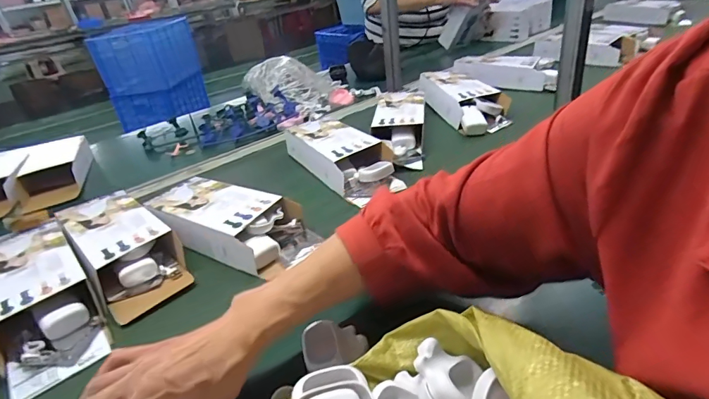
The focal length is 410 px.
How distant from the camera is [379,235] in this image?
36.8 centimetres

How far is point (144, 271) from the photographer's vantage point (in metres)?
0.521

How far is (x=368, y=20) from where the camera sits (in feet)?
4.828

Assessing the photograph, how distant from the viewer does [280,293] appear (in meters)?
0.356

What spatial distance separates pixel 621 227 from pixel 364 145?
46.9cm

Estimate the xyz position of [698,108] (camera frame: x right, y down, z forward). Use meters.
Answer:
(0.174, -0.046, 0.208)

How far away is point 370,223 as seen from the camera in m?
0.377

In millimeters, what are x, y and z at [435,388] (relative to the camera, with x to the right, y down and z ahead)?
(61, 143, 310)

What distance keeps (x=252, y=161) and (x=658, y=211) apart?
689 millimetres

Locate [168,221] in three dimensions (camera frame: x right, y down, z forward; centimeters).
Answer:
(-25.0, 3.0, 55.3)

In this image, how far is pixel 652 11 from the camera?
128.6cm

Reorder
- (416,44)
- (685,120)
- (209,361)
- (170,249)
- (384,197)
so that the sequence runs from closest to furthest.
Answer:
(685,120), (209,361), (384,197), (170,249), (416,44)

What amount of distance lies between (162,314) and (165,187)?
34.2 centimetres

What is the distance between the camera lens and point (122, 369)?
0.328 meters

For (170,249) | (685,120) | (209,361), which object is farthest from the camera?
(170,249)

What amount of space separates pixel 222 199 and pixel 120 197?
179 millimetres

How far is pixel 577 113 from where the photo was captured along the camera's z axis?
10.72 inches

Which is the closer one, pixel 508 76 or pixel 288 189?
pixel 288 189

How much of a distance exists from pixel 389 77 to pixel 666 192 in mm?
878

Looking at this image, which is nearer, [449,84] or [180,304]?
[180,304]

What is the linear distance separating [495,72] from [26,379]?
990 mm

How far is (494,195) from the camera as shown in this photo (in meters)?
0.320

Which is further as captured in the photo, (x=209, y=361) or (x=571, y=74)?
(x=571, y=74)
